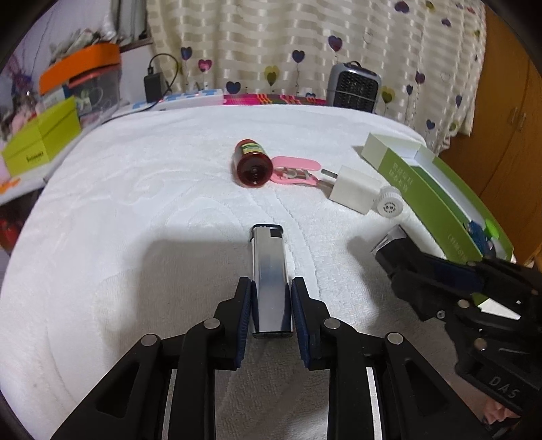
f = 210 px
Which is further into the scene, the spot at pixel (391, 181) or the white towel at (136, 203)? the spot at pixel (391, 181)
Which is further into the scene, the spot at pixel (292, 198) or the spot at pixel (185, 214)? the spot at pixel (292, 198)
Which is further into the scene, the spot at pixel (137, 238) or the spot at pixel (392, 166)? the spot at pixel (392, 166)
